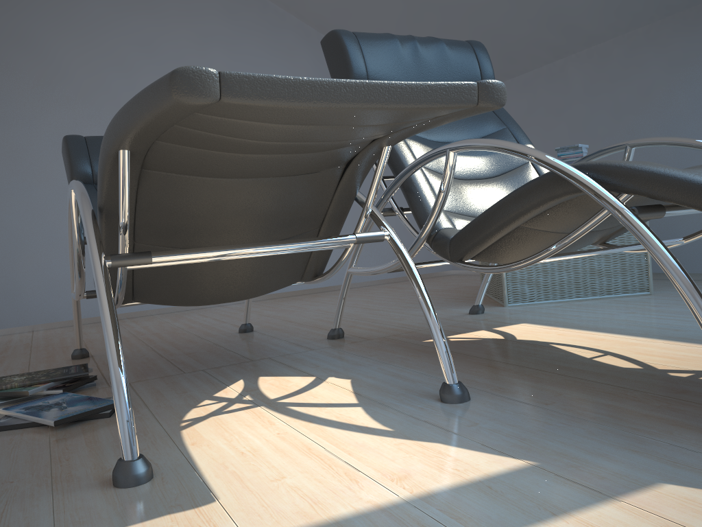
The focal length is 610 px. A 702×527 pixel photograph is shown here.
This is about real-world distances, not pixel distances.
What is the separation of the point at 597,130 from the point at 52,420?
11.8ft

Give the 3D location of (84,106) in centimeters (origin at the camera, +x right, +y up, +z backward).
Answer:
(-180, 106, -412)

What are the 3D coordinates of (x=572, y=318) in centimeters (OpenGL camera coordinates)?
(93, -23, -255)

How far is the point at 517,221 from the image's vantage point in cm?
163

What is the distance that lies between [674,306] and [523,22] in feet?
7.20

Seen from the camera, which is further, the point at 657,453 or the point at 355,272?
the point at 355,272

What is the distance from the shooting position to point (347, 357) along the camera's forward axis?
2154 mm

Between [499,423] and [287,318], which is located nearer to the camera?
[499,423]

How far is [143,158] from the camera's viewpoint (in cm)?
135

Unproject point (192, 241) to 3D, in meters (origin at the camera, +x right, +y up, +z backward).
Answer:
(-0.43, 0.06, -1.65)

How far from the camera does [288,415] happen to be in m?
1.50

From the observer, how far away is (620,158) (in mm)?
3825

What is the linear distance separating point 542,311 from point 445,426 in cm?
165

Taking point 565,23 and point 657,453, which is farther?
point 565,23

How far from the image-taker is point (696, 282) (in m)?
3.37

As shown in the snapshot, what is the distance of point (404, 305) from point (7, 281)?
2.55 m

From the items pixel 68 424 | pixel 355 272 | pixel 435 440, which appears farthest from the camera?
pixel 355 272

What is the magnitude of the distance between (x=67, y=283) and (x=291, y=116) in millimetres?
3567

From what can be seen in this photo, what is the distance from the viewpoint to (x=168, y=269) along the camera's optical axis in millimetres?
1720

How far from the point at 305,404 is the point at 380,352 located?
0.65m

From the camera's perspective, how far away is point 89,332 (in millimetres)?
3630

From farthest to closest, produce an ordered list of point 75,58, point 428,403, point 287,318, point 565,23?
1. point 75,58
2. point 565,23
3. point 287,318
4. point 428,403

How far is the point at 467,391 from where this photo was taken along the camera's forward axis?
1.50 meters
